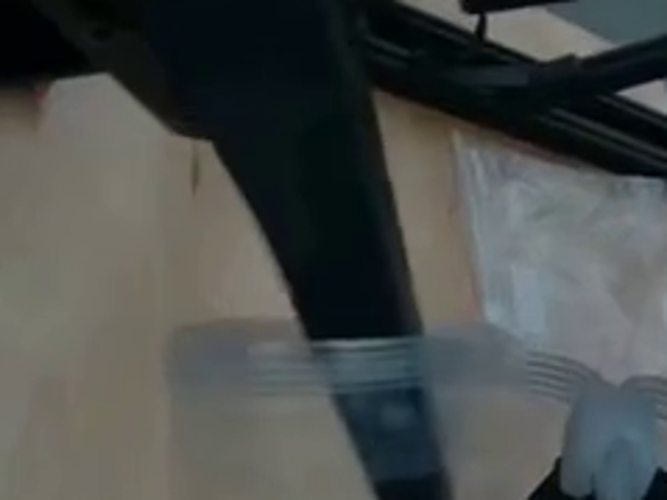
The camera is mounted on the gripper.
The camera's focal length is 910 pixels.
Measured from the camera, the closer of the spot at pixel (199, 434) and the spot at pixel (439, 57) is the spot at pixel (199, 434).
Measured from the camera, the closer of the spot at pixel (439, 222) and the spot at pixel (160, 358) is the spot at pixel (160, 358).
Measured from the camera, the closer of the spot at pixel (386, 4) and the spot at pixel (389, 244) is the spot at pixel (389, 244).
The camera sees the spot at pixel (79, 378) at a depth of 36.7 cm.
